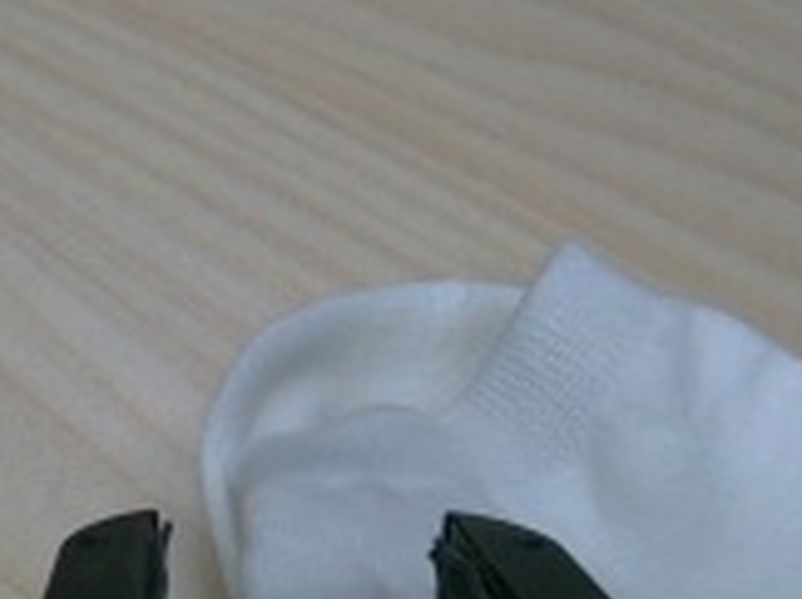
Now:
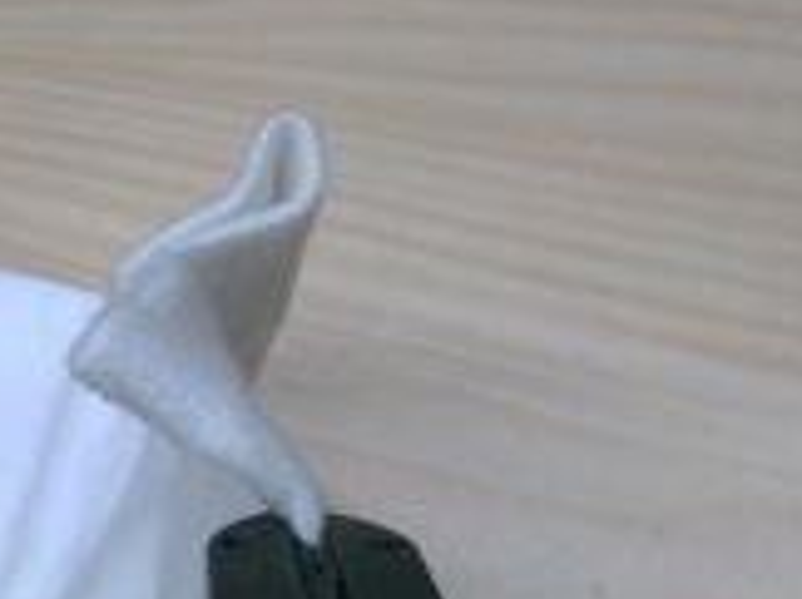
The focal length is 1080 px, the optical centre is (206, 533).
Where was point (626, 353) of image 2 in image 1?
out of view
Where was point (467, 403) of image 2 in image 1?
out of view
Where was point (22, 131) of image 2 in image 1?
[217, 161]
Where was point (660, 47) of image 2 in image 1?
out of view
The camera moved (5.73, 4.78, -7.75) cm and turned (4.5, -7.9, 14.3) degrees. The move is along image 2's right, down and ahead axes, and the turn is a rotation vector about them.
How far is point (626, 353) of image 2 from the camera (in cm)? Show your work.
In image 1: out of view, so can't triangulate
Depth by eye ≈ 19.3 cm
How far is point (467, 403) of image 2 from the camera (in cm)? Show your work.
In image 1: out of view, so can't triangulate
Depth by eye ≈ 19.7 cm
